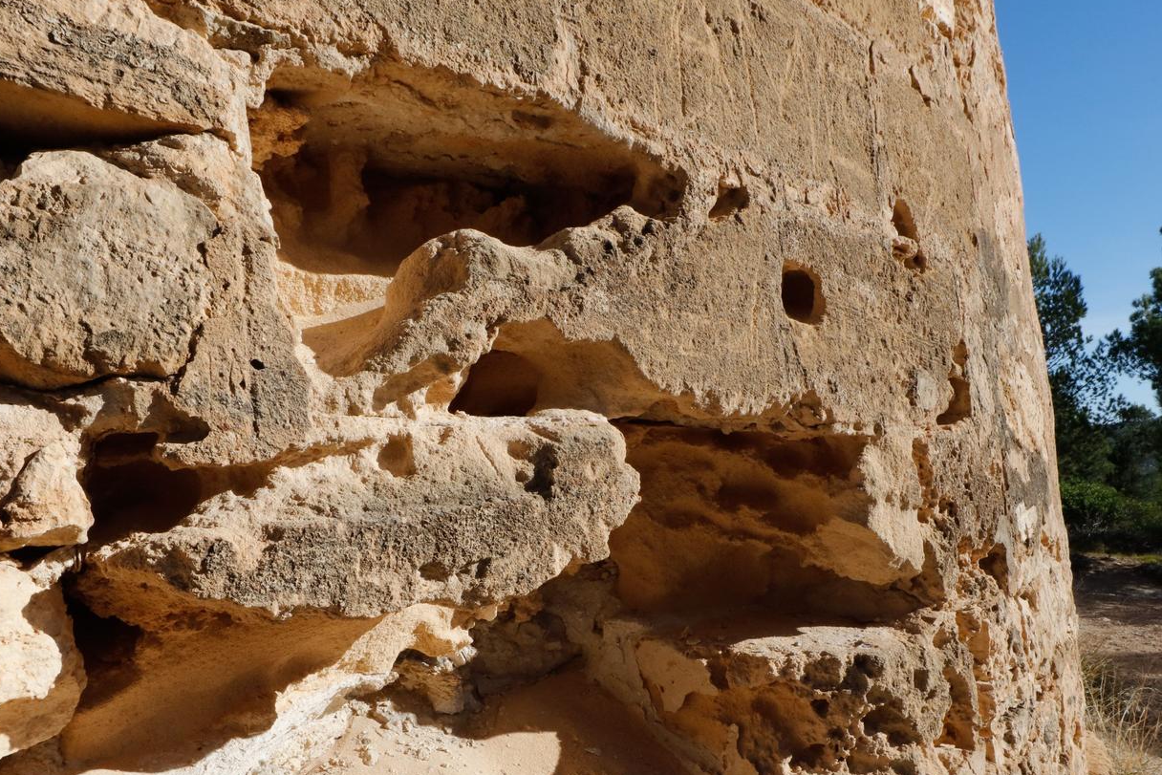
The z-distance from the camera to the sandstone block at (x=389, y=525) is 39.8 inches.
